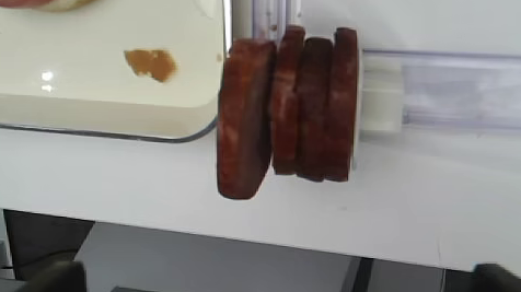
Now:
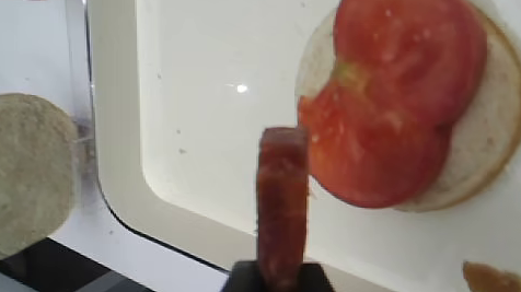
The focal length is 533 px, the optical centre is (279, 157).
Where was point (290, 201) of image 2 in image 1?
moved
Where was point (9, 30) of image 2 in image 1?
out of view
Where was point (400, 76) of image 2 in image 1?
out of view
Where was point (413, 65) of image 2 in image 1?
out of view
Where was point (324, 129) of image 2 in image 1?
out of view
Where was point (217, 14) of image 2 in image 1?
out of view
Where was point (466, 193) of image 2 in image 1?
out of view
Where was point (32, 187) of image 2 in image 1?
out of view
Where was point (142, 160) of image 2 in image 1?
out of view
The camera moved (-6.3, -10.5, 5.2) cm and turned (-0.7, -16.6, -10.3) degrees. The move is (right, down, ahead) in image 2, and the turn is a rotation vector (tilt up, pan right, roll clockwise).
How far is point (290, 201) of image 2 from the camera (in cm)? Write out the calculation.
Same point in image 1: it moved, so can't triangulate
Depth by eye ~ 11.3 cm
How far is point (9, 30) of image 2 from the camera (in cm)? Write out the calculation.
Same point in image 1: out of view, so can't triangulate
Depth by eye ~ 33.7 cm
